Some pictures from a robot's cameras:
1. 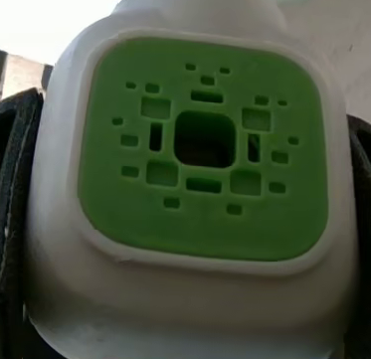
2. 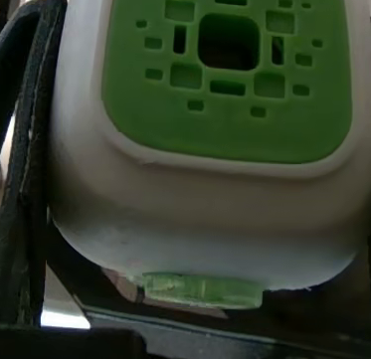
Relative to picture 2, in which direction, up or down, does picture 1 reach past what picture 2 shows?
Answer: up
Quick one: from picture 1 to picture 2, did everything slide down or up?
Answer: up
